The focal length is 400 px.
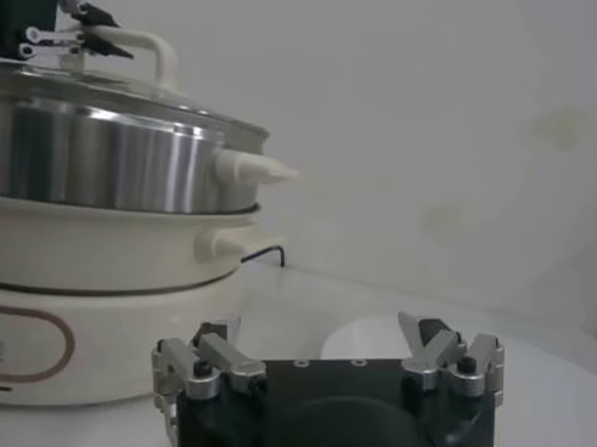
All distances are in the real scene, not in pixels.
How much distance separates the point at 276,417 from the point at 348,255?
22.80 inches

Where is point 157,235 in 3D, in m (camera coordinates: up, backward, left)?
(-0.008, -0.271, 0.094)

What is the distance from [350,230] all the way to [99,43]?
18.23 inches

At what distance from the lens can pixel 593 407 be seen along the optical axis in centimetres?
38.4

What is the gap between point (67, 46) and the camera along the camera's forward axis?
1.135ft

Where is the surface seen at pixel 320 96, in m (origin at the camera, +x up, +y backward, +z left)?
(0.211, -0.674, -0.037)

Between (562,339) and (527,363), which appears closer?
(527,363)

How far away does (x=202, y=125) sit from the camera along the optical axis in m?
0.284

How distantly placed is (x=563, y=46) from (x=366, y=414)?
27.72 inches

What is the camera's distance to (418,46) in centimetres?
64.3

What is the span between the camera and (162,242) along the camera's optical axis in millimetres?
274

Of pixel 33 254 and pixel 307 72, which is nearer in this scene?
pixel 33 254

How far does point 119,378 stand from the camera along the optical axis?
280 mm

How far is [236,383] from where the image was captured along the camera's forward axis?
0.146 metres

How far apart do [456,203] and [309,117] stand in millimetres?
284

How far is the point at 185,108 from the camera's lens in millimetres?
273

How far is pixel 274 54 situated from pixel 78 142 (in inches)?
19.74

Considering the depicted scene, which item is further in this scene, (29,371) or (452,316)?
(452,316)

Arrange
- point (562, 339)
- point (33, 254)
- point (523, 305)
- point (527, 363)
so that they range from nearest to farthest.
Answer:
point (33, 254) → point (527, 363) → point (562, 339) → point (523, 305)

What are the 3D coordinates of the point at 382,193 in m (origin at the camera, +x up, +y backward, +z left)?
(0.050, -0.680, -0.142)

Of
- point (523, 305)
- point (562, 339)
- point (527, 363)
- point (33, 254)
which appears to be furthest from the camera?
point (523, 305)

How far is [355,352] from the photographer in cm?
40.5

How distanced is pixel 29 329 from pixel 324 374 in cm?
20.0
